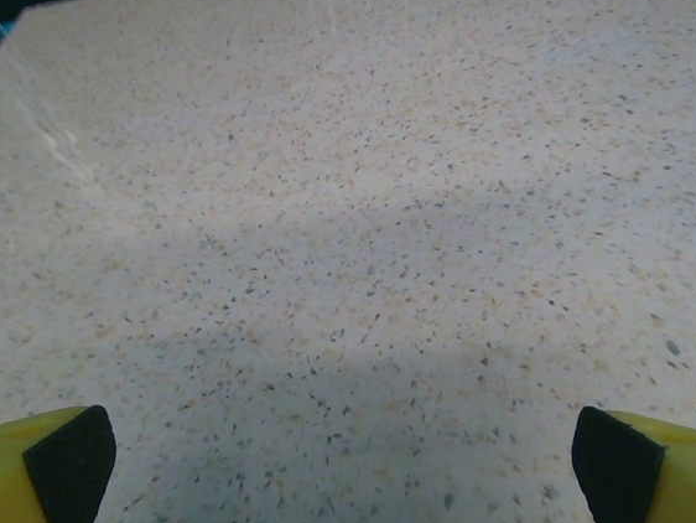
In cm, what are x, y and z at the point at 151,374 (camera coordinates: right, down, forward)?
(-8.0, 4.6, 19.4)

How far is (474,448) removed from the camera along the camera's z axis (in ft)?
0.53

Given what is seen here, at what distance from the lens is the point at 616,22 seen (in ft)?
0.95

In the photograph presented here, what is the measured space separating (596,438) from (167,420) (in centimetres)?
15.0

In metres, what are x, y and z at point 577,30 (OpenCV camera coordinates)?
(0.138, -0.139, 0.290)

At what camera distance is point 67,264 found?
0.782 feet

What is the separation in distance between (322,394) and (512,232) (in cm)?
10.6

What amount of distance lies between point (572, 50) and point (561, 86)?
1.39 inches

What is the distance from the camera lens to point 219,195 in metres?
0.25

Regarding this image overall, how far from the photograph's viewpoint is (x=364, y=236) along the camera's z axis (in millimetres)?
220

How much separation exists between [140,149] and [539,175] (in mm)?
225

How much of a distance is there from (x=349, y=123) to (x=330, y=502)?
0.19m

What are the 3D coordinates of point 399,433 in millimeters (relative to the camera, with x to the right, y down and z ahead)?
(18, 59, 166)

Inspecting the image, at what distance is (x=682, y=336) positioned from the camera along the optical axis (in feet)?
0.56

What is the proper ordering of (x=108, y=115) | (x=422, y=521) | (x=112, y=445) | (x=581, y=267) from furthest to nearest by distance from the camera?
(x=108, y=115), (x=581, y=267), (x=422, y=521), (x=112, y=445)

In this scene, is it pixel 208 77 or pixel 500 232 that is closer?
pixel 500 232

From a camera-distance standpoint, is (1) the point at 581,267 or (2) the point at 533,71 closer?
(1) the point at 581,267

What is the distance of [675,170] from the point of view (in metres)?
0.22

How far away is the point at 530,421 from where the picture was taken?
0.532 feet

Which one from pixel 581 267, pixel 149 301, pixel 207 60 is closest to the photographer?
pixel 581 267

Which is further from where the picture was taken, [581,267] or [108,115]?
[108,115]

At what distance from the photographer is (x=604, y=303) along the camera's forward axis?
184 millimetres

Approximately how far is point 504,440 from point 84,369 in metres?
0.17
